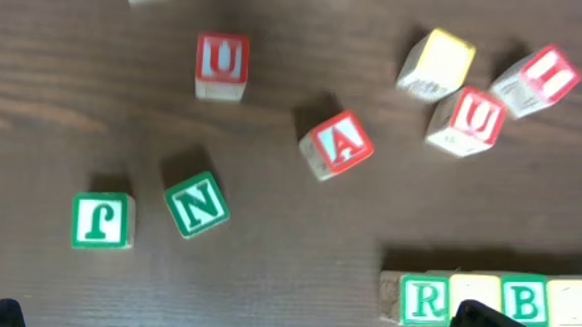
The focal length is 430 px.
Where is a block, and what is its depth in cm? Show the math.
Position in the image: (338, 144)
Opposite edges: (322, 123), (348, 168)
Span in pixels = √((348 − 322)² + (168 − 123)²) = 52 px
Real span ≈ 3.0 cm
Distance from the camera = focal length × real span ÷ span in pixels = 430 × 3.0 ÷ 52 = 24.8 cm
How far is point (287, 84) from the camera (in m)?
0.287
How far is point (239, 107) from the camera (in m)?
0.282
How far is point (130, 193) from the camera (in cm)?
26.8
